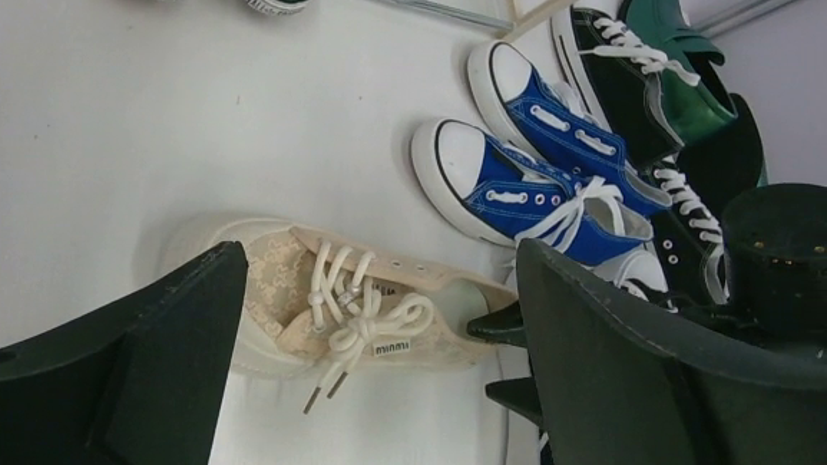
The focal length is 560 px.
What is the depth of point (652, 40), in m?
0.728
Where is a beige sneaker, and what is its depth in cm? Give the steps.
Location: (341, 303)
Endpoints: (312, 369), (349, 241)
Apparent size = sqrt((349 - 312)^2 + (369 - 241)^2) = 133 px
Physical size ≈ 8.0 cm
Distance = focal length * physical size / apparent size = 560 * 8.0 / 133 = 33.7 cm
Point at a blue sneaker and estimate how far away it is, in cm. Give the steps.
Location: (542, 116)
Endpoints: (467, 66), (669, 203)
Apparent size = sqrt((669 - 467)^2 + (203 - 66)^2) = 244 px
Physical size ≈ 25.5 cm
Distance = focal length * physical size / apparent size = 560 * 25.5 / 244 = 58.5 cm
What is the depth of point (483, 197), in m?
0.477
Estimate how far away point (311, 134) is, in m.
0.440
